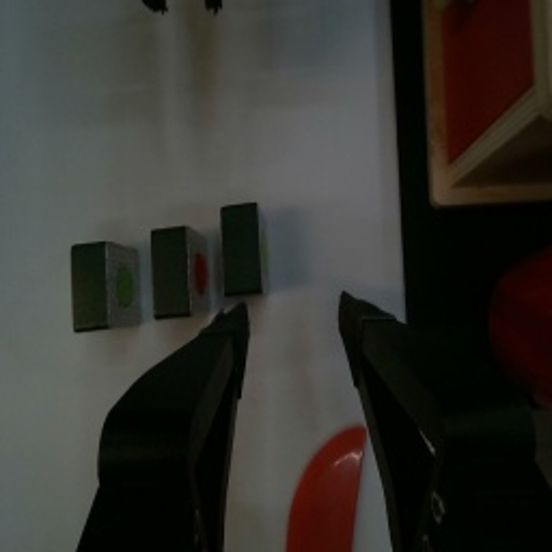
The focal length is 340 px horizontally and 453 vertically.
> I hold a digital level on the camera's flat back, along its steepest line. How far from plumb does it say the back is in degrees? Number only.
85
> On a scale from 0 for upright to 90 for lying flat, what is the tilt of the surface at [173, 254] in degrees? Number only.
89
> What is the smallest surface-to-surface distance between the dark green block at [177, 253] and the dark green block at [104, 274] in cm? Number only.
2.2
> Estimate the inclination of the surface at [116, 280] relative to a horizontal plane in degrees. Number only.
87
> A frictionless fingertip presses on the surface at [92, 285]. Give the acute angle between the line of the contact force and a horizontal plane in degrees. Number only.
89
